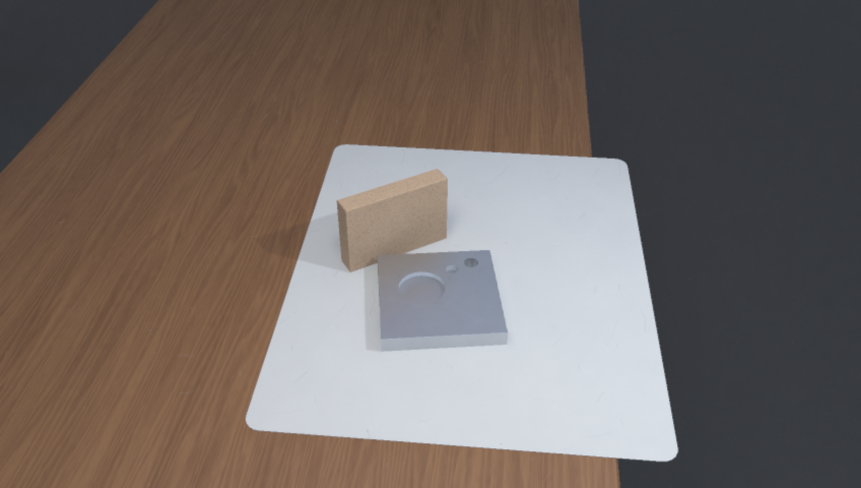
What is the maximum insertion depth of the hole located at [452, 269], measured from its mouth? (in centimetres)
Approx. 0.6 cm
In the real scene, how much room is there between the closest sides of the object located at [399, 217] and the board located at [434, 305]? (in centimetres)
Approx. 0.5 cm
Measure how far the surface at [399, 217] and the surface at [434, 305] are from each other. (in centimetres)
Approx. 10.6 cm
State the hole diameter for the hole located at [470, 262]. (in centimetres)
Approx. 1.5 cm
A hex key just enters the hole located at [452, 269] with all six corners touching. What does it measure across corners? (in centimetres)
Approx. 1.3 cm
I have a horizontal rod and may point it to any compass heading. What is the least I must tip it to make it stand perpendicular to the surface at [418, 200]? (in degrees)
Approx. 0 degrees
